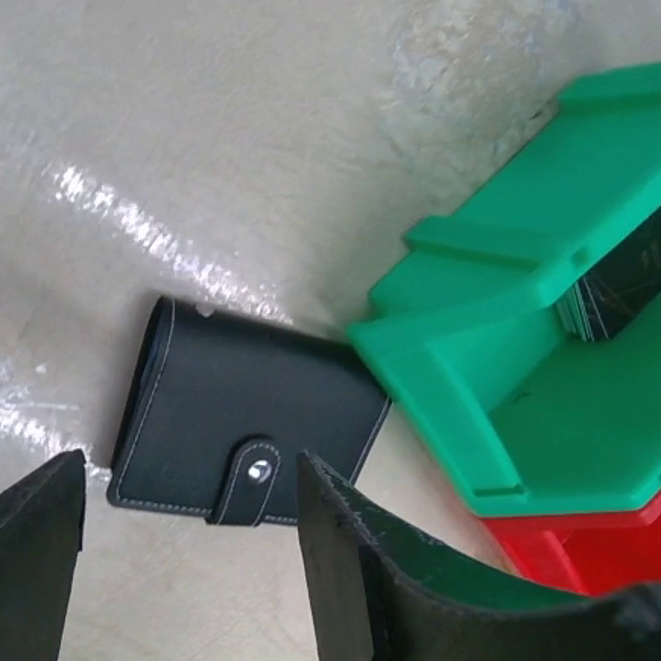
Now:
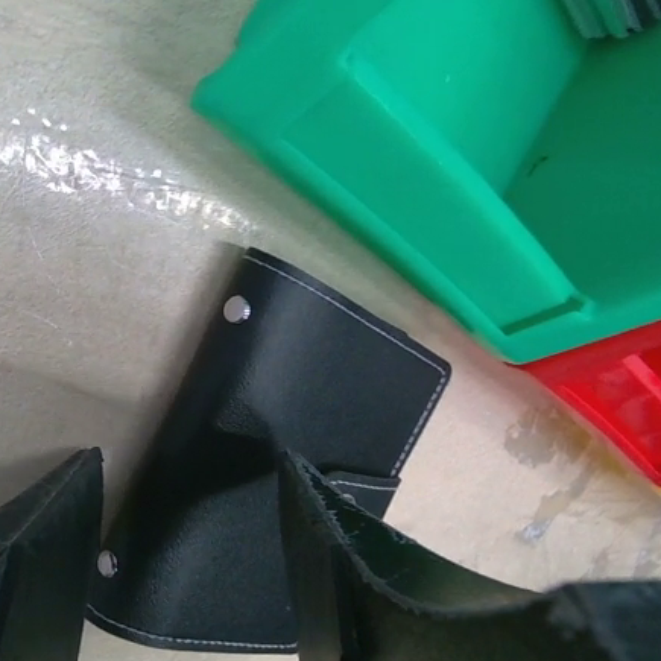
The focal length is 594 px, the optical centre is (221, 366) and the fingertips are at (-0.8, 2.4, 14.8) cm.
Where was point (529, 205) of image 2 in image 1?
[506, 423]
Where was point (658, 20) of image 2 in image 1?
[607, 339]
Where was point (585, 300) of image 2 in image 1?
[525, 489]
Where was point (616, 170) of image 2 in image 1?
[562, 419]
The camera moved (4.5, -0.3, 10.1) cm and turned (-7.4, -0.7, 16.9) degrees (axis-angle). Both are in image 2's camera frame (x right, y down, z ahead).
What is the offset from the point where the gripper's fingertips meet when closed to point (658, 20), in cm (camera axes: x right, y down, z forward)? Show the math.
Same point in image 1: (607, 339)
Lens distortion: small
With the camera's turn undone = (607, 339) rotated by (7.4, 0.7, -16.9) degrees = (591, 145)
Parallax in y = 145 - 20 = 125 px
Pixels from centre = 145 - 366 = -221 px
Depth = (focal length * move down - pixels from centre * move ahead) / parallax = (594 * (-0.3) - (-221) * 10.1) / 125 = (-178.2 - (-2232.1)) / 125 = 2053.9 / 125 = 16.4 cm
Right of the camera: about 12.2 cm
Down from the camera: about -9.7 cm
Offset = (right, down, depth) - fingertips = (12.2, -9.7, 16.4) - (-0.8, 2.4, 14.8) = (13.0, -12.1, 1.6) cm
Between the fingers? no
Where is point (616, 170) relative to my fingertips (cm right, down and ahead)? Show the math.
Same point in image 1: (562, 419)
Lens distortion: small
With the camera's turn undone = (562, 419) rotated by (7.4, 0.7, -16.9) degrees = (564, 239)
Parallax in y = 239 - 170 = 69 px
Pixels from centre = 239 - 366 = -127 px
Depth = (focal length * move down - pixels from centre * move ahead) / parallax = (594 * (-0.3) - (-127) * 10.1) / 69 = (-178.2 - (-1282.7)) / 69 = 1104.5 / 69 = 16.0 cm
Right of the camera = (x - centre x) * depth / focal length = (616 - 221) * 16.0 / 594 = 10.6 cm
Down from the camera = (y - centre y) * depth / focal length = (170 - 366) * 16.0 / 594 = -5.3 cm
Offset = (right, down, depth) - fingertips = (10.6, -5.3, 16.0) - (-0.8, 2.4, 14.8) = (11.4, -7.7, 1.2) cm
Between the fingers? no
